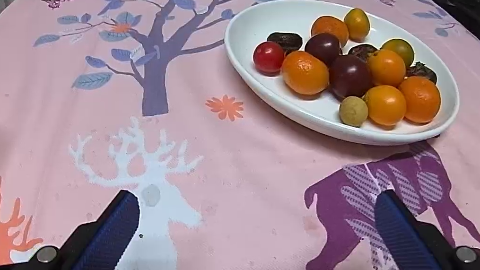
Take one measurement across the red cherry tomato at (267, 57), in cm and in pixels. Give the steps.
Actual span ≈ 3.1 cm
Opposite edges: (262, 73), (273, 42)
Span in pixels = √((273 - 262)² + (73 - 42)²) = 33 px
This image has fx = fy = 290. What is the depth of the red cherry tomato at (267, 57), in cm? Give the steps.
Depth = focal length × actual span / span in pixels = 290 × 3.1 / 33 = 27.2 cm
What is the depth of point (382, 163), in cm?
21.9
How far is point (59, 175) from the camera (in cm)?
17.8
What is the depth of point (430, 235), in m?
0.075
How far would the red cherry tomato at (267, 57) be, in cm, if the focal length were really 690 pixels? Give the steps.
Depth = focal length × actual span / span in pixels = 690 × 3.1 / 33 = 64.8 cm
